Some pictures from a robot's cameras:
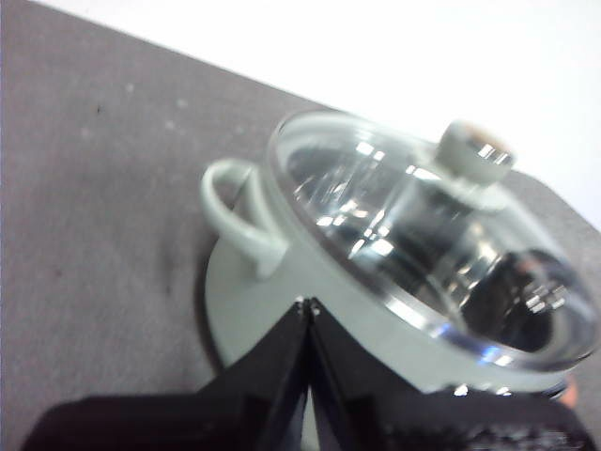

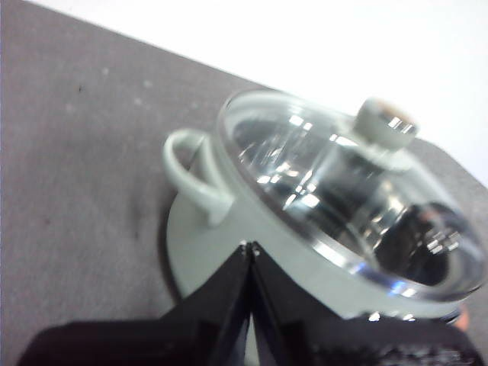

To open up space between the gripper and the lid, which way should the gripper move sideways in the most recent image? Left.
